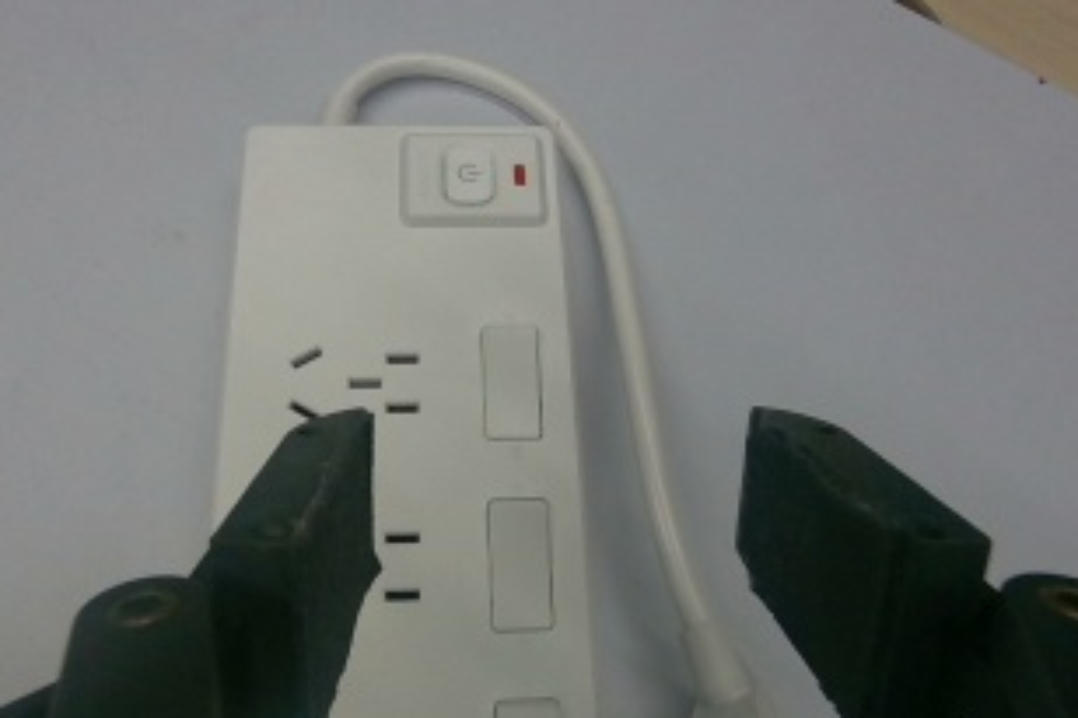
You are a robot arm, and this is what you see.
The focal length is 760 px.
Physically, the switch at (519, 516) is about 1.1 inches in length.
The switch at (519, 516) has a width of 0.5 inches.
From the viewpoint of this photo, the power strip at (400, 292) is 7.6 inches away.
